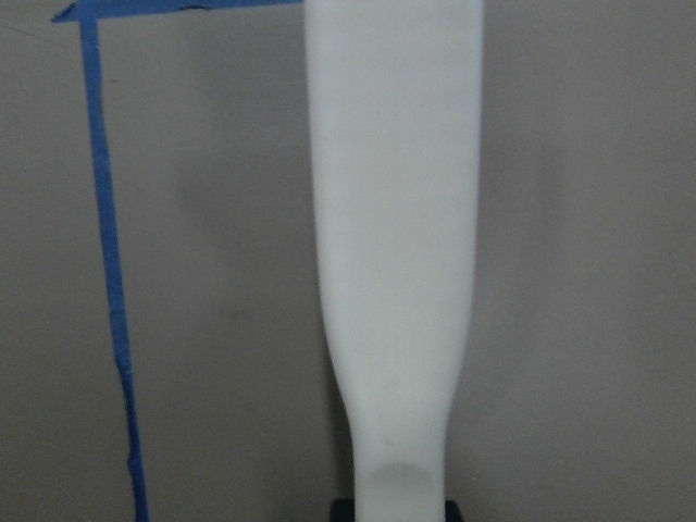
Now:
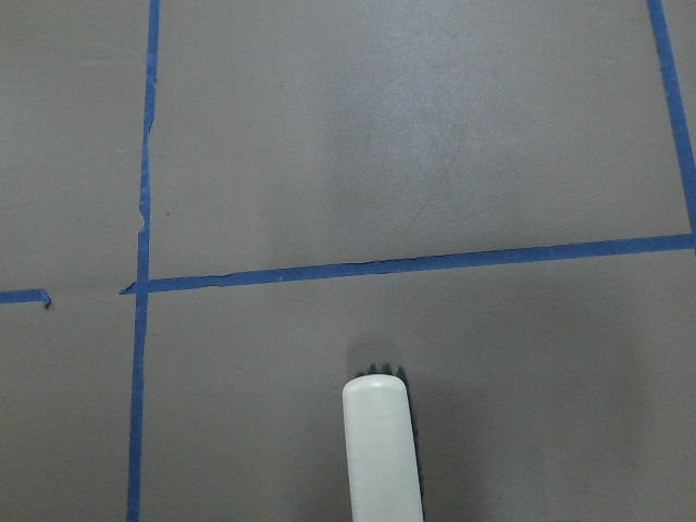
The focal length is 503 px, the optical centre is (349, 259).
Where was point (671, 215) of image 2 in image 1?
out of view
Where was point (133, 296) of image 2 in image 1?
[75, 25]
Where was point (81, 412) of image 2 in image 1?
[23, 191]
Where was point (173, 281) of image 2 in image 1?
[134, 1]
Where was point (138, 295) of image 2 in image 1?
[83, 23]
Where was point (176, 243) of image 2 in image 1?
out of view
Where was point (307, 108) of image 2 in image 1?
out of view
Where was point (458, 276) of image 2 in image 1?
out of view
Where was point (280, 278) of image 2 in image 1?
out of view
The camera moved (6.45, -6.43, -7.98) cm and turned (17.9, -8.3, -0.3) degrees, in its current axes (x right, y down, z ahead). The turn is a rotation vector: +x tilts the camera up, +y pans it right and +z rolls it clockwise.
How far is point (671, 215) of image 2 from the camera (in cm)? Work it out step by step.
Same point in image 1: out of view, so can't triangulate
Estimated depth ≈ 33.8 cm
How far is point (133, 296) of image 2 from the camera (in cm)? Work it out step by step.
Same point in image 1: (75, 25)
Lens distortion: small
With the camera's turn undone = (75, 25) rotated by (-17.9, 8.3, 0.3) degrees = (182, 204)
Disparity in y = 204 - 296 = -92 px
Pixels from centre = 204 - 259 = -55 px
Depth = (focal length · move down - pixels from centre · move ahead) / disparity = (503 · (-6.43) - (-55) · (-7.98)) / (-92) = (-3234.29 - 438.9) / (-92) = -3673.19 / (-92) = 39.9 cm
